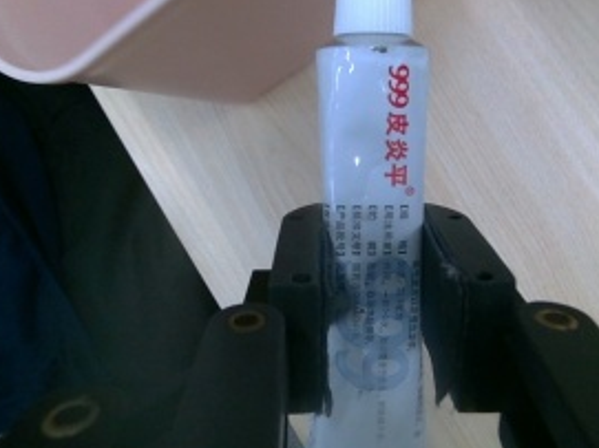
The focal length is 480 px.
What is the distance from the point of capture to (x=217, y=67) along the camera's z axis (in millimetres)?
172

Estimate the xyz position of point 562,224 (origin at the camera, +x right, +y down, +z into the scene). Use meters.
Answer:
(0.118, 0.000, 0.208)

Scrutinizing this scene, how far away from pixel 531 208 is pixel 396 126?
6.41 inches

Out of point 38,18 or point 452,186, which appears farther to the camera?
point 452,186

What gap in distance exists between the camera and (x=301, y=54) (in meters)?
0.208

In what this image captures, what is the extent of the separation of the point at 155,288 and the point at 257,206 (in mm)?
129

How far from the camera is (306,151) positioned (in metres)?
0.239

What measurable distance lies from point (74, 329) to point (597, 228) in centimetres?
34.2

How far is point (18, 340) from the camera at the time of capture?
36.5 centimetres

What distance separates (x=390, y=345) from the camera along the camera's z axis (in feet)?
0.272

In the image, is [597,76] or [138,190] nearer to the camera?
[597,76]

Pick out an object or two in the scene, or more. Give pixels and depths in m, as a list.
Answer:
- white ointment tube [363, 160]: 0.077 m

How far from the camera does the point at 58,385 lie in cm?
37.6

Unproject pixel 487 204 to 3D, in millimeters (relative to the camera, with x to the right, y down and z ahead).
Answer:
(87, -9, 217)

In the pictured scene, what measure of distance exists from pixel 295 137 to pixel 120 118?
10.2 cm

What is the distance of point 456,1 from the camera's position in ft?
0.679

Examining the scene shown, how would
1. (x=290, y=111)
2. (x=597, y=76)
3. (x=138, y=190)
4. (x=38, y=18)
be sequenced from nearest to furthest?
(x=38, y=18), (x=597, y=76), (x=290, y=111), (x=138, y=190)

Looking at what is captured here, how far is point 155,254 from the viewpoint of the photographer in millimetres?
338
